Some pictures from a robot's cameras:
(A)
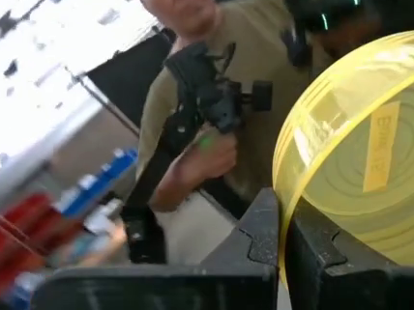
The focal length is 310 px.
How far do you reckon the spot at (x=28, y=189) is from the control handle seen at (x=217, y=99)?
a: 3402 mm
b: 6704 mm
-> a
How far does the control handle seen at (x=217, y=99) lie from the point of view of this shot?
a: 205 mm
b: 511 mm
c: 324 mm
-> b
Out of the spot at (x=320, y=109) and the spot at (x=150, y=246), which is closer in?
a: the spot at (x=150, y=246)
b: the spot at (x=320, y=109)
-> b
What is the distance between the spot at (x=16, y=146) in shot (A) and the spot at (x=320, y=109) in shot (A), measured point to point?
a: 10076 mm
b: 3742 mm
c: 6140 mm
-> b
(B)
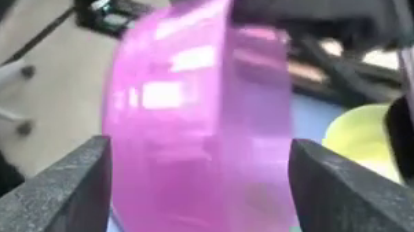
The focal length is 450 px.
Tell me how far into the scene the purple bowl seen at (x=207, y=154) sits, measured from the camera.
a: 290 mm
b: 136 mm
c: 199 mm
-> b
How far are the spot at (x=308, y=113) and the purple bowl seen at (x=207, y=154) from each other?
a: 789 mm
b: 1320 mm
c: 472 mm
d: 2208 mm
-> c
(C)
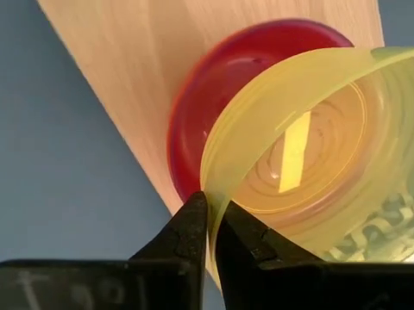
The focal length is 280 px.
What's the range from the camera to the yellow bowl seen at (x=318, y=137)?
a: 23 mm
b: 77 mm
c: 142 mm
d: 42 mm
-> c
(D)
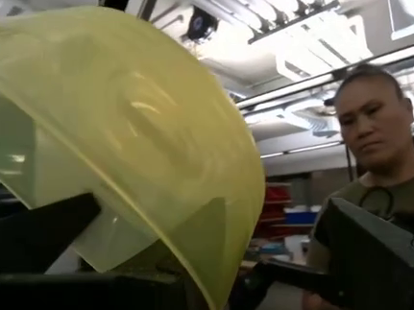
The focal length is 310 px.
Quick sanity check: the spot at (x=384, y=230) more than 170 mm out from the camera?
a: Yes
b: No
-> b
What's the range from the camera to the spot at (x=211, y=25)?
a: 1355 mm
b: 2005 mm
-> a
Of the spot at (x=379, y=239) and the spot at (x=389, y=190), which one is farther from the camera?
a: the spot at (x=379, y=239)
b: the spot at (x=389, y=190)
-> b
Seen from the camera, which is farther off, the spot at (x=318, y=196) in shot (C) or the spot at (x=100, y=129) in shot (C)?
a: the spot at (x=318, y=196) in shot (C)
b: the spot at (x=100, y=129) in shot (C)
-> b
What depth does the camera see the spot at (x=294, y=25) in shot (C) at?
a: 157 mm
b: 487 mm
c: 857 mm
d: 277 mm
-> a
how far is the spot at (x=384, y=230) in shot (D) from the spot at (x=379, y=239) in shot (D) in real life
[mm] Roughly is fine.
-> 6 mm
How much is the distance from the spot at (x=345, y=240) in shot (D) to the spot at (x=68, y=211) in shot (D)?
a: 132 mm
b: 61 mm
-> a
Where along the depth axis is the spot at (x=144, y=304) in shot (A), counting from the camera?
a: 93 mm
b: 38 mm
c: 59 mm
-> b
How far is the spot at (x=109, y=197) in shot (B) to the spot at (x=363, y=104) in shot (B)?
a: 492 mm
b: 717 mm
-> a
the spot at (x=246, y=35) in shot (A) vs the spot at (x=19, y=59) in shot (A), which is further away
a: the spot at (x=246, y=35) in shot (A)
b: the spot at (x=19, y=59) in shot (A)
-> b
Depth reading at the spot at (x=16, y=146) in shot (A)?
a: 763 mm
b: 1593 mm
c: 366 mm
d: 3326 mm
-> d
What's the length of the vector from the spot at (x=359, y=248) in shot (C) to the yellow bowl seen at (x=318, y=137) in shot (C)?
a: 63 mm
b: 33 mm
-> a
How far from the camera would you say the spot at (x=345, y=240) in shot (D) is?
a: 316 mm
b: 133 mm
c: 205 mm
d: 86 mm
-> d
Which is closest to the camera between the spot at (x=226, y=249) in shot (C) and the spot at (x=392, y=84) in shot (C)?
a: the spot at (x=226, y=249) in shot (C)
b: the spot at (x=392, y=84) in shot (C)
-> a
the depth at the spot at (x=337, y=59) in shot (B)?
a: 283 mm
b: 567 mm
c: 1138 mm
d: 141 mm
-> b
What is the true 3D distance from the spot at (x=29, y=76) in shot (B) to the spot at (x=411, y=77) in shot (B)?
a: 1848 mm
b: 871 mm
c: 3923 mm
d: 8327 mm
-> a
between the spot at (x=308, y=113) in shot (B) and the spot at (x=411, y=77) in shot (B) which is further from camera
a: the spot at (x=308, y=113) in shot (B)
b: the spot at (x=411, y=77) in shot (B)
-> a
